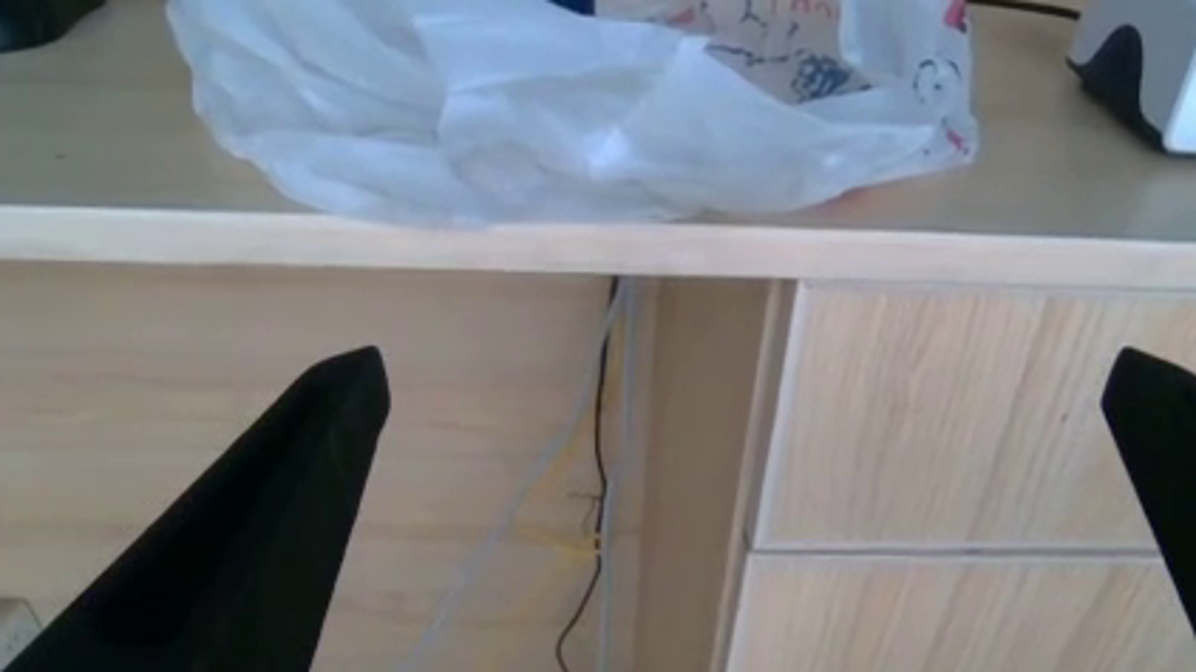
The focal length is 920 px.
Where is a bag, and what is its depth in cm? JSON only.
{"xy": [573, 58], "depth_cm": 20.3}
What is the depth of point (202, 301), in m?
0.81
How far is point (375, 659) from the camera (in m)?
1.12
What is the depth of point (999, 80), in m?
0.42
